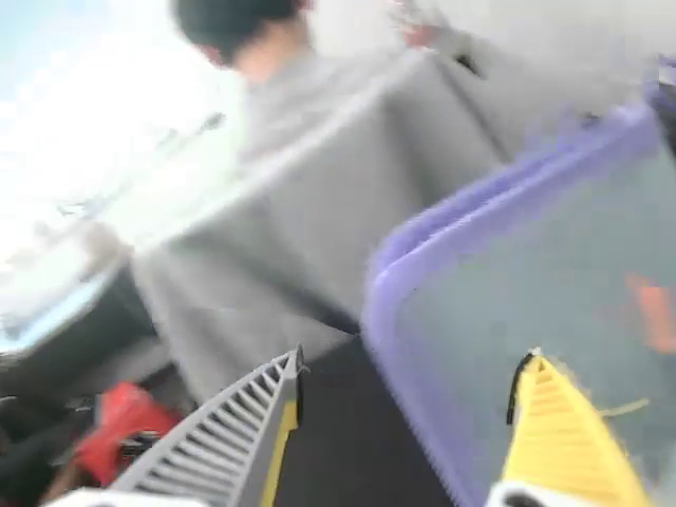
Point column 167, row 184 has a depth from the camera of 2.06 m.
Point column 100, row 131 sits 2.15 m from the camera.
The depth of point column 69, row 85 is 2.07 m.
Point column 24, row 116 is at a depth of 2.13 m.
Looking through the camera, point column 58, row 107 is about 2.11 m away.
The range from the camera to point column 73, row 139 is 2.17 m.
